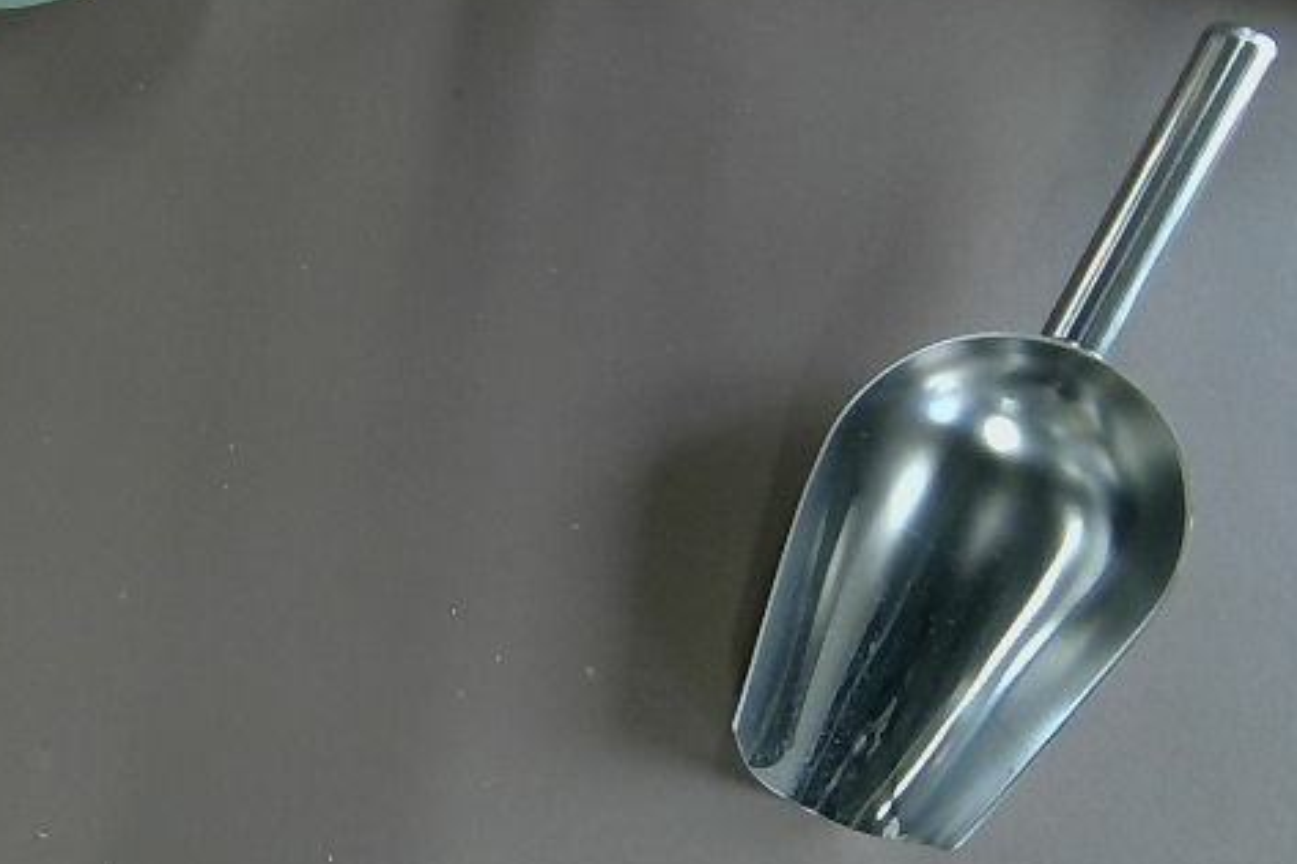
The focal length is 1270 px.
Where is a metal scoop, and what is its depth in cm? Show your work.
Position in the image: (980, 552)
Edge pixels: (938, 345), (1180, 547)
Apparent span = √((1180 - 938)² + (547 - 345)²) = 315 px
Real span ≈ 8.1 cm
Distance = focal length · real span / apparent span = 1270 · 8.1 / 315 = 32.7 cm
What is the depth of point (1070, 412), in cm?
33.7
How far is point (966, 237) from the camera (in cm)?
38.0
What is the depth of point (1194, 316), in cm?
37.6
